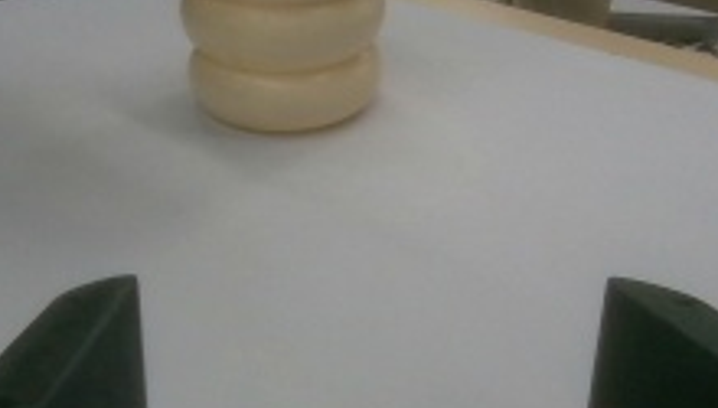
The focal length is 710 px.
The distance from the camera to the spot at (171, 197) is 311 mm.
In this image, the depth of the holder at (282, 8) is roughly 325 mm.
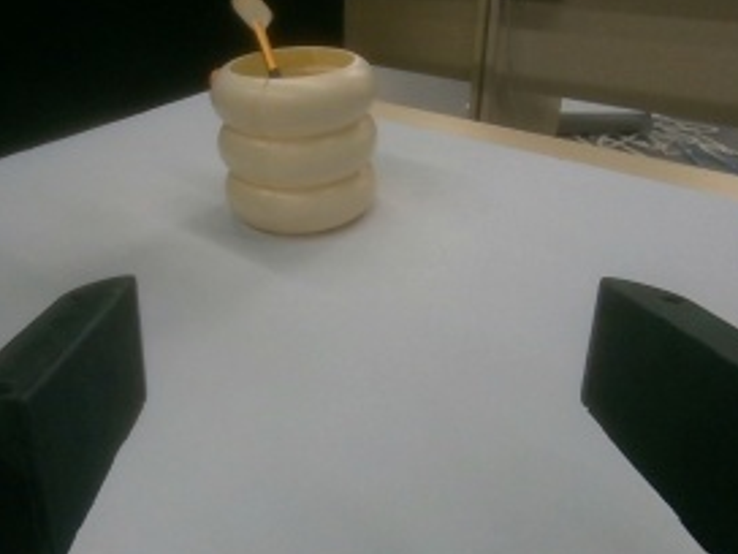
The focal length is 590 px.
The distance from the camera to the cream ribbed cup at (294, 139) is 337 mm.
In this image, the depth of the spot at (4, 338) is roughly 286 mm.
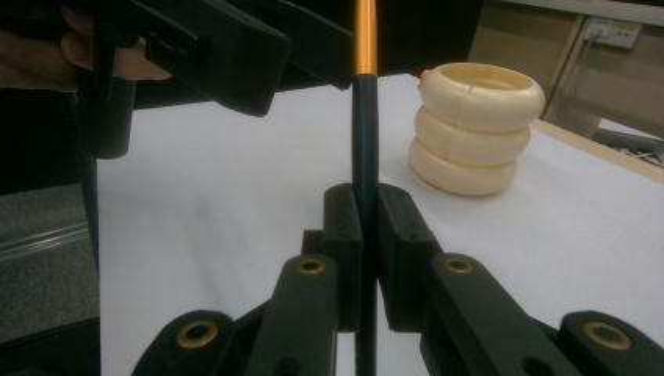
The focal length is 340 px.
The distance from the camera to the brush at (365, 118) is 89 mm.
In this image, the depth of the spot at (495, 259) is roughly 251 mm.
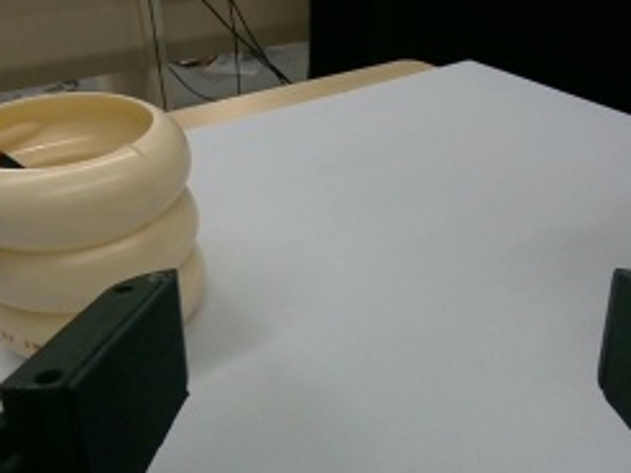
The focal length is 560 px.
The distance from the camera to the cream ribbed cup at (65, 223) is 207 mm.
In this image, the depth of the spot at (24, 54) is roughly 1486 mm.
